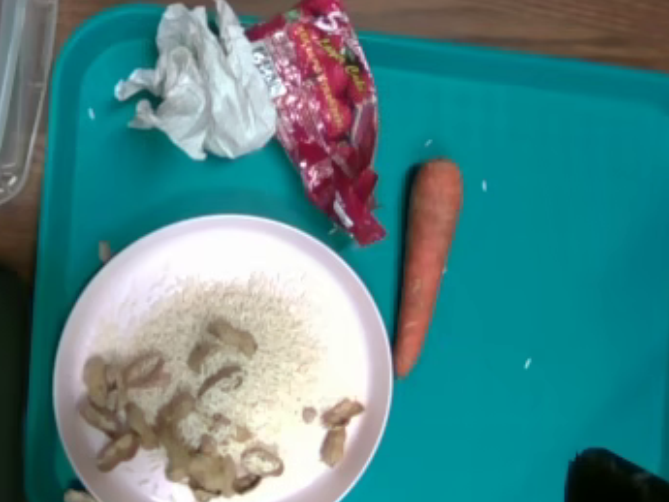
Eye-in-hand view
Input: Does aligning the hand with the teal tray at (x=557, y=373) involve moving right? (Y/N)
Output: Y.
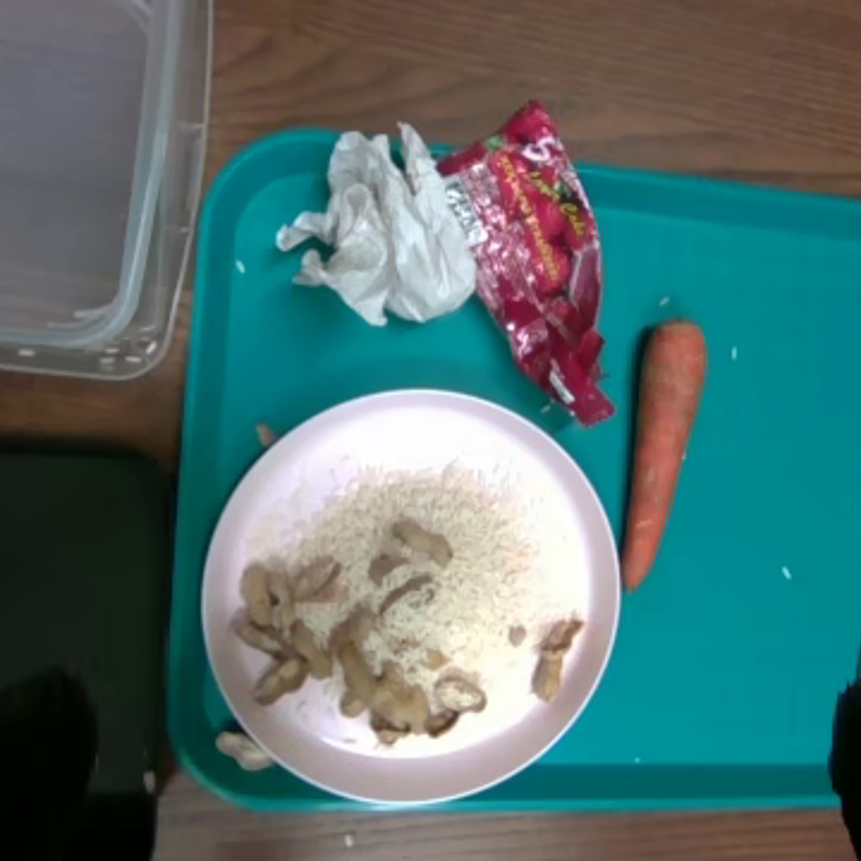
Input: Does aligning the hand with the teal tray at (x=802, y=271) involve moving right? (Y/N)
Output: Y.
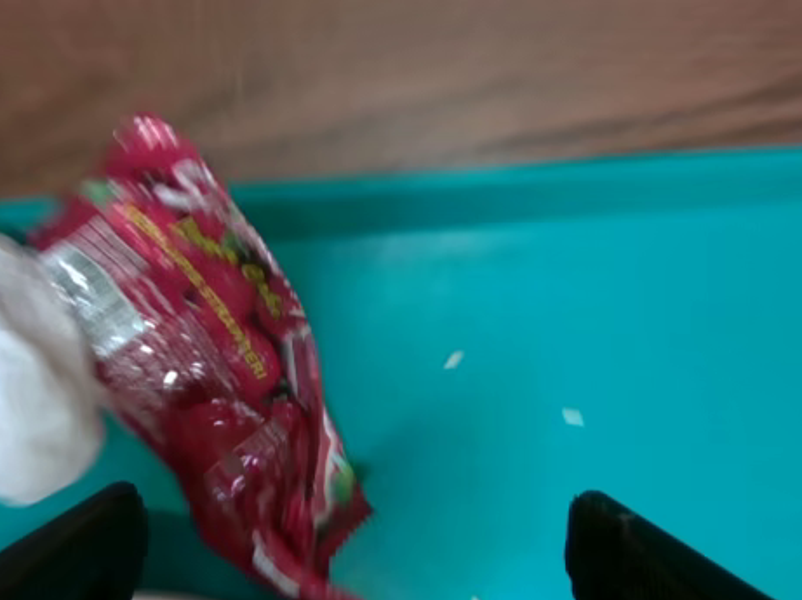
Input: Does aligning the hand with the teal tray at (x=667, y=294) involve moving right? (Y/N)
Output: Y.
